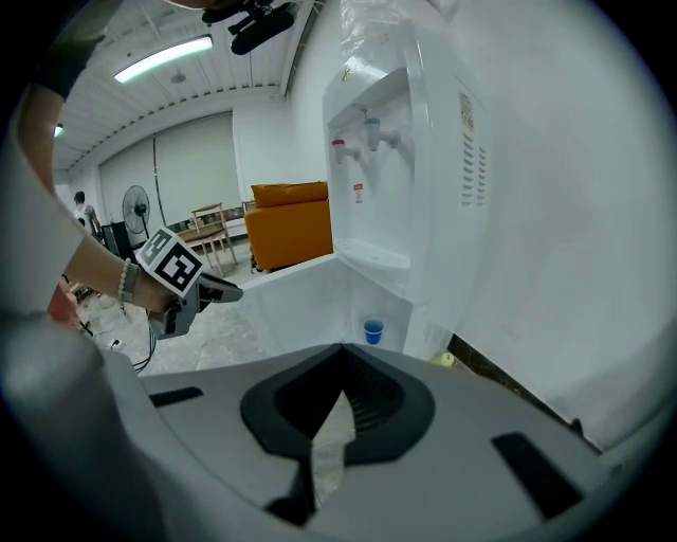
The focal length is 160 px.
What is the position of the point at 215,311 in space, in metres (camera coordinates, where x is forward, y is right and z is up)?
(0.813, -0.800, -0.294)

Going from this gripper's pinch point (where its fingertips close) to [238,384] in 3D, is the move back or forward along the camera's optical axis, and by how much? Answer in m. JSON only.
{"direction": "back", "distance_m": 0.057}

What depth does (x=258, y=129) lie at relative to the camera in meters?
2.127

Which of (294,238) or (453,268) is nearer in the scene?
(453,268)

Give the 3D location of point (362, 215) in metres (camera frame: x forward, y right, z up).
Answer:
(0.340, 0.042, 0.109)

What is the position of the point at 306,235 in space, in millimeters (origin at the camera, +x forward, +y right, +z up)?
(1032, -247, 196)

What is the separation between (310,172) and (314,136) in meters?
0.441

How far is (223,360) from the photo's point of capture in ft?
1.704

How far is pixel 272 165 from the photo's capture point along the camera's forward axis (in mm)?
2426

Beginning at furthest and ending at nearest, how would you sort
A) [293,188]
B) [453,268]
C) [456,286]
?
[293,188]
[456,286]
[453,268]

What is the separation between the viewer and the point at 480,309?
1.249 feet

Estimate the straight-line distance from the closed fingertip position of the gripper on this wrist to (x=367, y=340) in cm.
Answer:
49.3

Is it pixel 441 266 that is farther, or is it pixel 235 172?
pixel 235 172

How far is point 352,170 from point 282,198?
72.2 cm

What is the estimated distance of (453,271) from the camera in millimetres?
264

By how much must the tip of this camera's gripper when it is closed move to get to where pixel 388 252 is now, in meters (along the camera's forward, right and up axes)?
(0.184, 0.092, 0.076)

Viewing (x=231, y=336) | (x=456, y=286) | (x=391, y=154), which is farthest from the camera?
(x=231, y=336)

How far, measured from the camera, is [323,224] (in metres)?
1.057

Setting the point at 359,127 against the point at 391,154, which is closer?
the point at 391,154

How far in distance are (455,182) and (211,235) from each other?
5.282ft

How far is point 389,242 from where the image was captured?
287 millimetres

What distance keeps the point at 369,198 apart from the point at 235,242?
3019mm

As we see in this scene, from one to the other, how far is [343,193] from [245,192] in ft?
9.653

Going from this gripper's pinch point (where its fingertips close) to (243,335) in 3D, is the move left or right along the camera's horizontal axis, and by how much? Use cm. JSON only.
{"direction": "left", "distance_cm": 47.9}

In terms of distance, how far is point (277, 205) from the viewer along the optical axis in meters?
0.913

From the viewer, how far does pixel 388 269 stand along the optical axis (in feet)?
0.814

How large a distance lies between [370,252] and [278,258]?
2.811ft
